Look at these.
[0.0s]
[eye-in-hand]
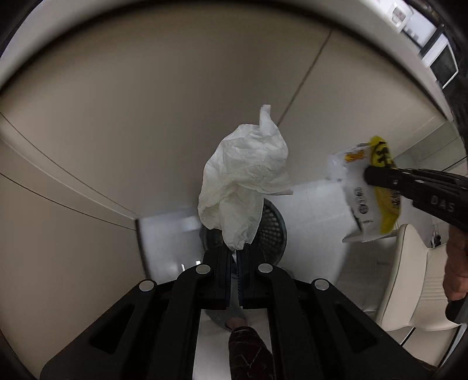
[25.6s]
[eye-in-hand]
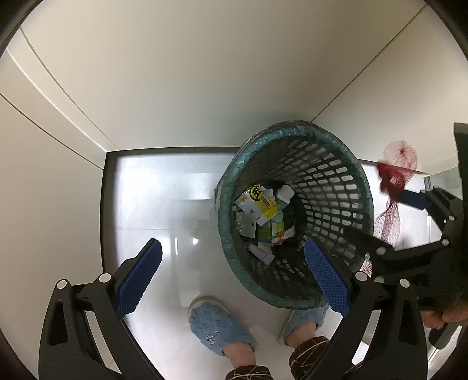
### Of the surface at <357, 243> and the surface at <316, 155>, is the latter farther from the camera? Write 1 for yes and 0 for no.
1

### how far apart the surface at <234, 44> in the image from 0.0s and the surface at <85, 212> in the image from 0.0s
About 0.435 m.

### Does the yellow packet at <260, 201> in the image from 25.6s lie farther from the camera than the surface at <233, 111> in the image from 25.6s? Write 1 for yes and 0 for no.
1

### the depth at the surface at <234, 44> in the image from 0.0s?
About 0.124 m.

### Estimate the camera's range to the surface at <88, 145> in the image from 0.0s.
About 0.187 m.

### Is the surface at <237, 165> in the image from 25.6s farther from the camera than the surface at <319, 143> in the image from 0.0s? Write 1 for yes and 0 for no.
0

